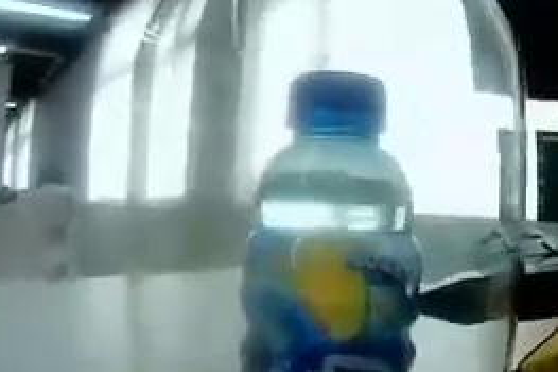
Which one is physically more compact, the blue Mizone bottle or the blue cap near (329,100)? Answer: The blue cap.
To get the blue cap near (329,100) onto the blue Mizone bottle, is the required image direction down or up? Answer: Down.
